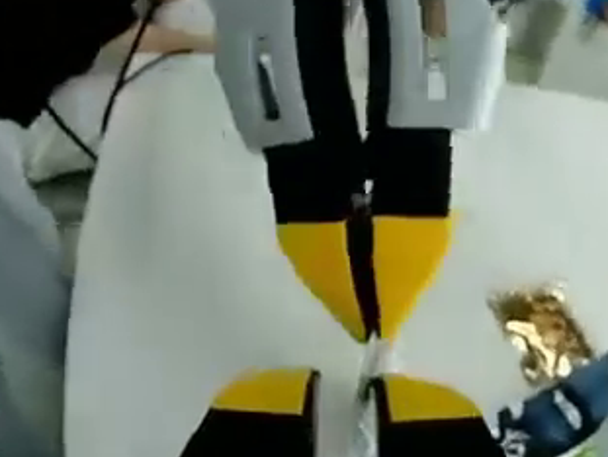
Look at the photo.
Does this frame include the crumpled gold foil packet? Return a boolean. True
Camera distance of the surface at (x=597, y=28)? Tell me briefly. Around 179.8 cm.
